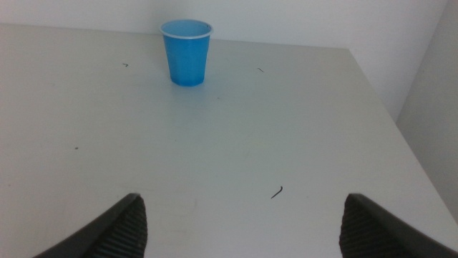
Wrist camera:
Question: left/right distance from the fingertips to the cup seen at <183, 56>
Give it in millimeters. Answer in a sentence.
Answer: The side-to-side move that centers the gripper on the cup seen at <183, 56> is 71 millimeters left.

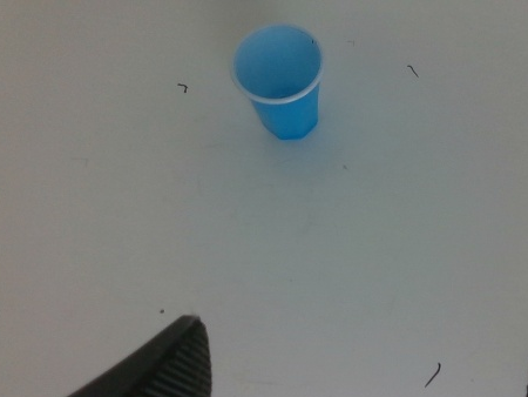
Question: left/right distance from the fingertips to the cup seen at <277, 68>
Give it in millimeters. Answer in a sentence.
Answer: The side-to-side move that centers the gripper on the cup seen at <277, 68> is 65 millimeters left.

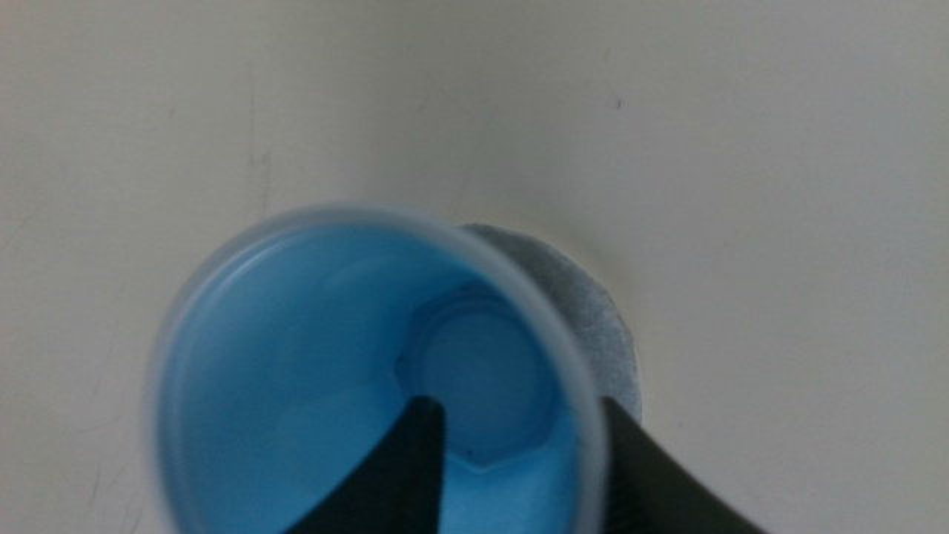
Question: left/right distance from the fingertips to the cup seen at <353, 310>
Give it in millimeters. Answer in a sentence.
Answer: The side-to-side move that centers the gripper on the cup seen at <353, 310> is 36 millimeters left.

